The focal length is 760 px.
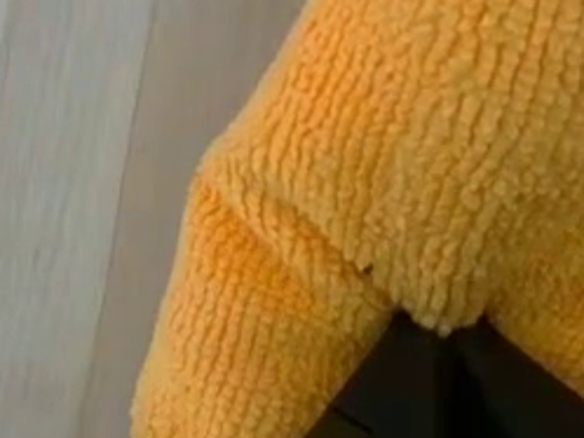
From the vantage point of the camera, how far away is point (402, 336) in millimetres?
96

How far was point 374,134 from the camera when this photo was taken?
86mm

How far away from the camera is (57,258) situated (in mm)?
139

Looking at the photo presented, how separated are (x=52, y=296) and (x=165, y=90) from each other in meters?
0.041

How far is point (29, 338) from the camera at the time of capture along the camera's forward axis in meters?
0.139

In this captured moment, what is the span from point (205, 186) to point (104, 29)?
0.187ft

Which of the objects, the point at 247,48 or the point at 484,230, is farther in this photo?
the point at 247,48

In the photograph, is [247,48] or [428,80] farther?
[247,48]

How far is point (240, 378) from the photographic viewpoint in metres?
0.094

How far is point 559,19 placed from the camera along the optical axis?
0.078m

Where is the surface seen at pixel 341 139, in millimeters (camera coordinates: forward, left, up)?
(87, -6, 9)

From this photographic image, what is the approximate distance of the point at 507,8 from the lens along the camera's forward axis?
7.9 cm

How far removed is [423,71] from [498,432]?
3.9 cm

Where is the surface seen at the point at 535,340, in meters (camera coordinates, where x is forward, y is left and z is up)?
(0.091, -0.030, -0.015)

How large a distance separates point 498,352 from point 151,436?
1.82 inches

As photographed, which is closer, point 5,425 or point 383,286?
point 383,286

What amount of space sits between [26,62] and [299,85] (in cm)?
7.7

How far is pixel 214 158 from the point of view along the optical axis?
0.098 meters

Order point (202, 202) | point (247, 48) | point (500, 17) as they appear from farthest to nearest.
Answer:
point (247, 48), point (202, 202), point (500, 17)

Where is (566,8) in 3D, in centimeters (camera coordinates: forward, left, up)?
(7.7, -2.9, 2.2)

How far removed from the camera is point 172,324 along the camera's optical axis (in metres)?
0.100

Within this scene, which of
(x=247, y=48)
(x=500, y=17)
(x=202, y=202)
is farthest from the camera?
(x=247, y=48)
